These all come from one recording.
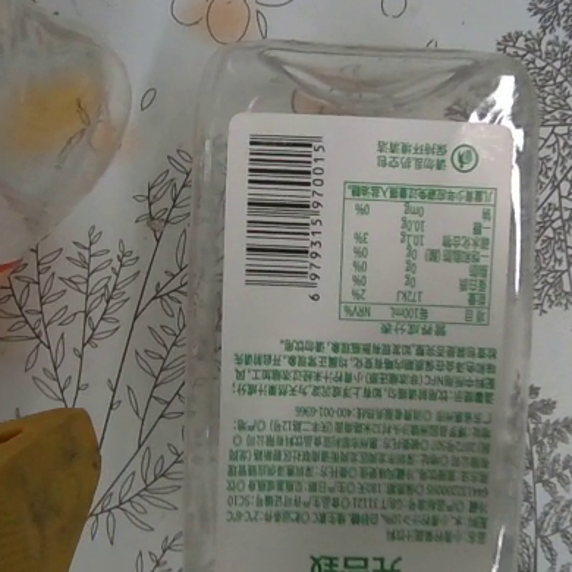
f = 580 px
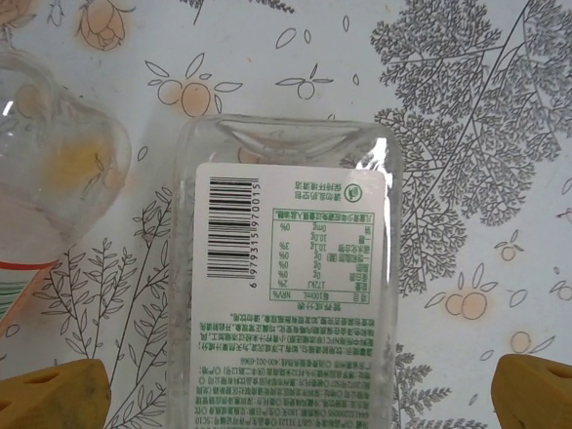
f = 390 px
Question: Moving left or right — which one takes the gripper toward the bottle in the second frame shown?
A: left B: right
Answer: A: left

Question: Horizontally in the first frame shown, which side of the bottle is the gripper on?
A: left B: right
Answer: B: right

